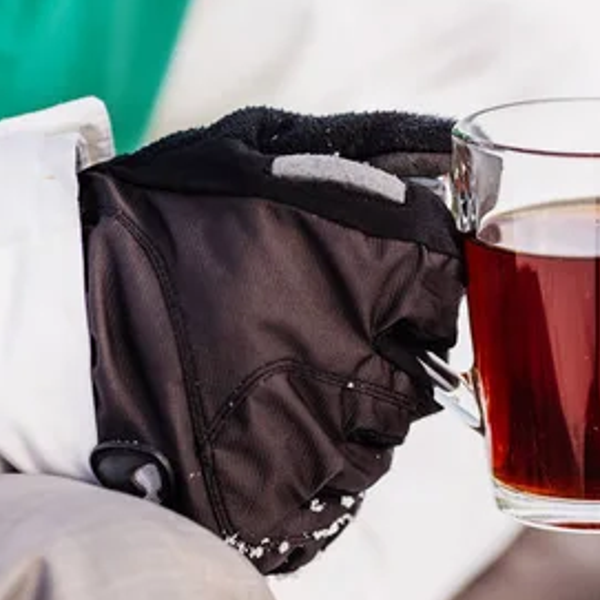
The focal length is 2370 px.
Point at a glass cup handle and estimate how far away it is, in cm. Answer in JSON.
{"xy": [454, 390], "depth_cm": 64.6}
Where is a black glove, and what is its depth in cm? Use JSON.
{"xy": [266, 317], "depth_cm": 62.2}
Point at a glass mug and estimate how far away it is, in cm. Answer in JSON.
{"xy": [598, 306], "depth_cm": 59.0}
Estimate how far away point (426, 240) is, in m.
0.631
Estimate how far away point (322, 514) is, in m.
0.662
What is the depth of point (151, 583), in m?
0.555
